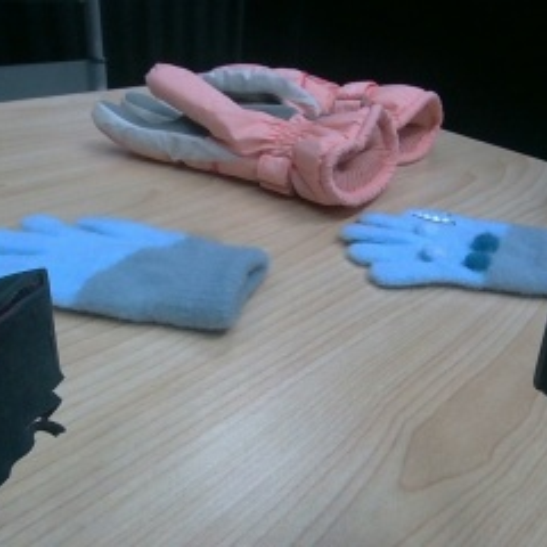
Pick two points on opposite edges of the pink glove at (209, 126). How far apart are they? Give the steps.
True size ~ 21.5 cm
Edge pixels: (97, 105), (394, 163)
Size in the image = sqrt((394 - 97)**2 + (163 - 105)**2) = 303 px
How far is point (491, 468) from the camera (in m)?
0.16
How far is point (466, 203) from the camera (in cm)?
33.6
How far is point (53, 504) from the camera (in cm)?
13.6
